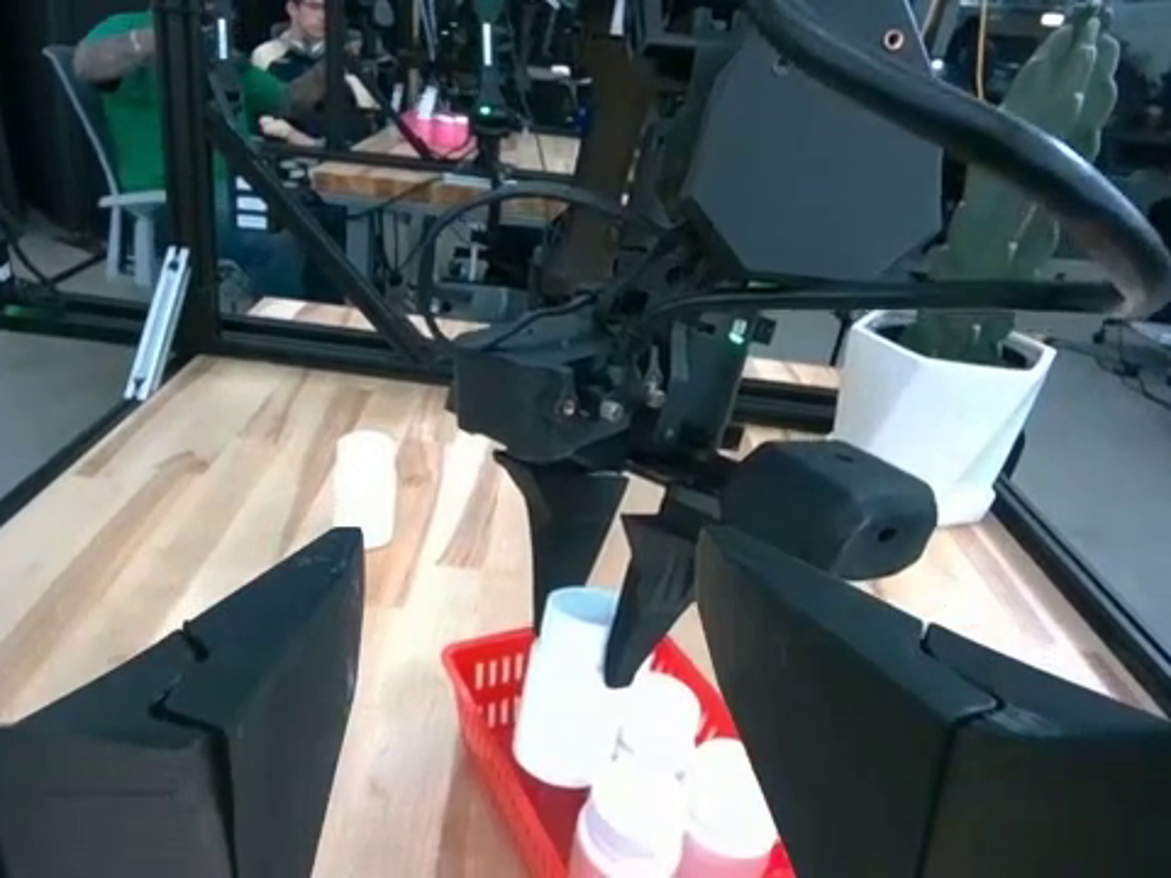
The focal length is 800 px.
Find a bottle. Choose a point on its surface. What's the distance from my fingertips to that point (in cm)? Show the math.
Where the fingertips would meet: at (551, 570), depth: about 10.9 cm
Bottle: at (642, 806), depth: about 28.9 cm
Ahead = object depth - fingertip depth = 28.9 - 10.9 = 18.0 cm
Right of the fingertips: about 5.1 cm
Down from the fingertips: about 11.7 cm
Distance = sqrt(ahead^2 + right^2 + down^2) = sqrt(18.0^2 + 5.1^2 + 11.7^2) = 22.1 cm
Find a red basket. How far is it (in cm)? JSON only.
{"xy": [486, 662], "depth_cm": 38.4}
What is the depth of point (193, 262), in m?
0.745
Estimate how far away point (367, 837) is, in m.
0.347
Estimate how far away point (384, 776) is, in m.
0.376
